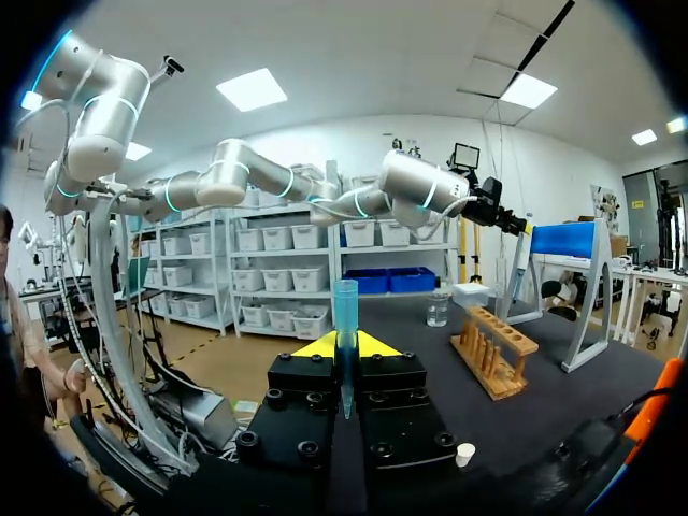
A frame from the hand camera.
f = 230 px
Tell me how far into the scene the wooden rack at pixel (497, 348) sits, measured from the camera. Report lengths in feet. Answer: 0.9 feet, roughly.
please estimate depth for the spot at (194, 165)
Report lengths in feet. Answer: That's 9.3 feet.
Is the camera closer to the spot at (333, 276) than to the spot at (176, 372)? True or false? Answer: False.
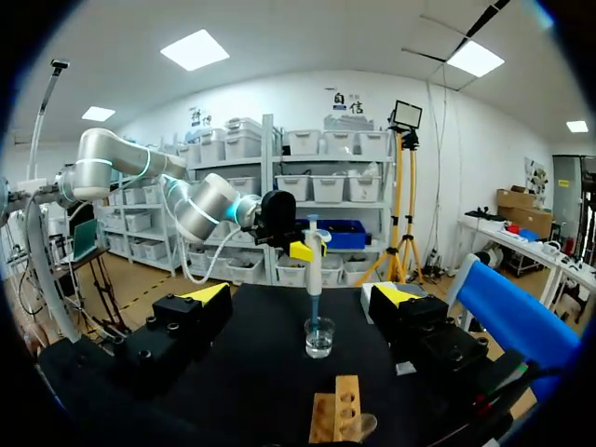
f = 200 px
Tell me how far into the scene the spot at (137, 216) sits, measured from the camera. Report lengths in feet. Answer: 7.3 feet, roughly.
please estimate depth for the spot at (446, 209)
Report lengths in feet. Answer: That's 6.8 feet.
Is the camera closer to the spot at (150, 229) than to the spot at (258, 260)? True or false? Answer: False.
